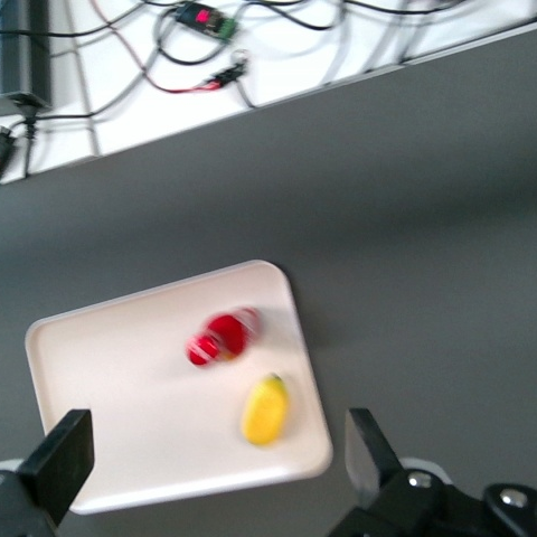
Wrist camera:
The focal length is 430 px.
The depth of the bottle is 48.6cm.
The physical width of the bottle comes out to 5.1cm.
The direct distance between the bottle at column 228, row 335 and the tray at column 109, row 358 works out to 19.3cm.
